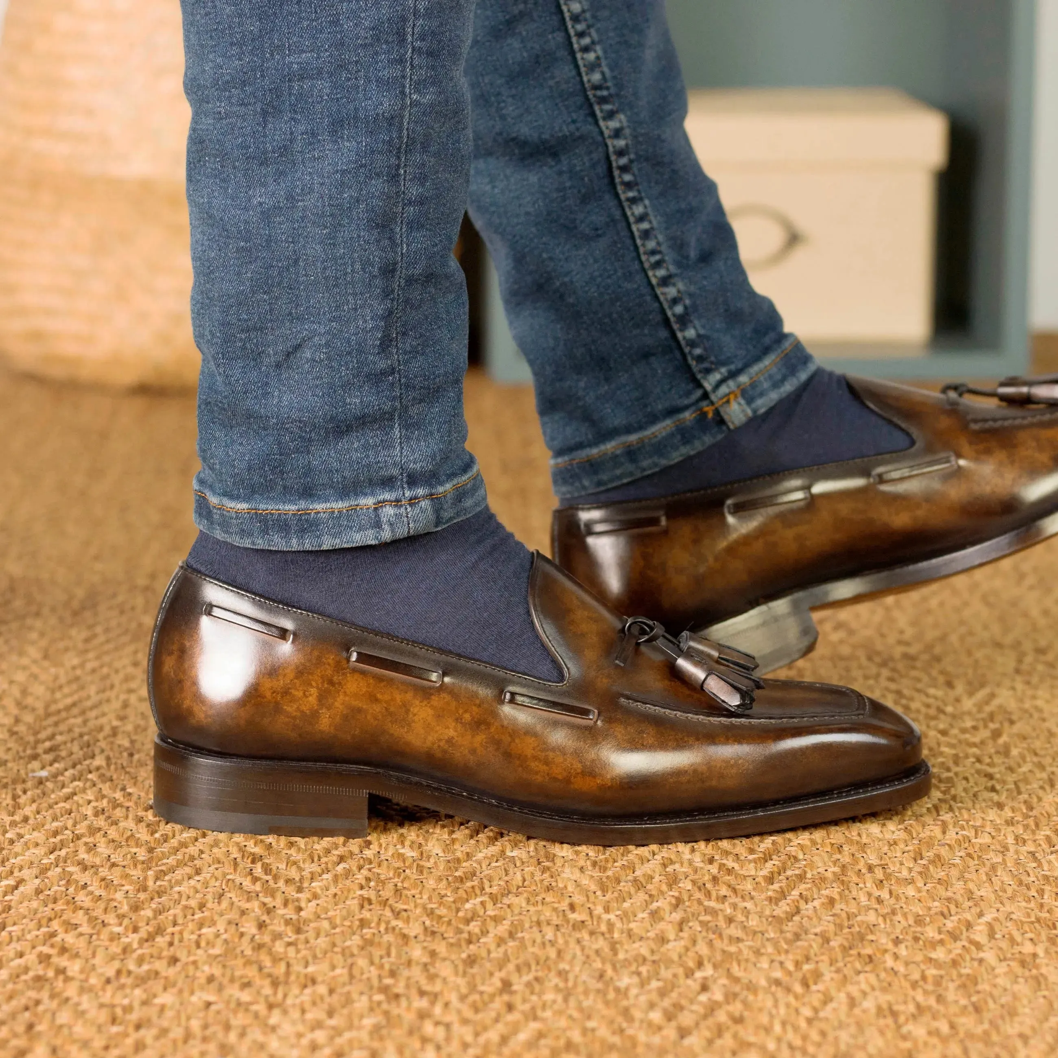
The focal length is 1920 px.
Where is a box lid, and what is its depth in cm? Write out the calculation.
Location: (816, 128)
Edges: (687, 124), (947, 132)
Apparent size = sqrt((947 - 687)^2 + (132 - 124)^2) = 260 px
True size ≈ 22.1 cm
Distance = focal length * true size / apparent size = 1920 * 22.1 / 260 = 163.2 cm
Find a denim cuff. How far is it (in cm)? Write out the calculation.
Location: (339, 517)
Edges: (199, 528), (487, 503)
Apparent size = sqrt((487 - 199)^2 + (528 - 503)^2) = 289 px
True size ≈ 10.3 cm
Distance = focal length * true size / apparent size = 1920 * 10.3 / 289 = 68.4 cm
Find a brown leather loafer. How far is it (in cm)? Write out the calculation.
Location: (503, 730)
Edges: (154, 704), (927, 767)
Apparent size = sqrt((927 - 154)^2 + (767 - 704)^2) = 776 px
True size ≈ 28.0 cm
Distance = focal length * true size / apparent size = 1920 * 28.0 / 776 = 69.3 cm
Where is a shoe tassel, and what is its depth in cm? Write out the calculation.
Location: (697, 662)
Edges: (621, 628), (757, 690)
Apparent size = sqrt((757 - 621)^2 + (690 - 628)^2) = 149 px
True size ≈ 5.4 cm
Distance = focal length * true size / apparent size = 1920 * 5.4 / 149 = 69.6 cm
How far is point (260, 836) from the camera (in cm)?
70.9
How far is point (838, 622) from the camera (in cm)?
96.4
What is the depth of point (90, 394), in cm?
167.3
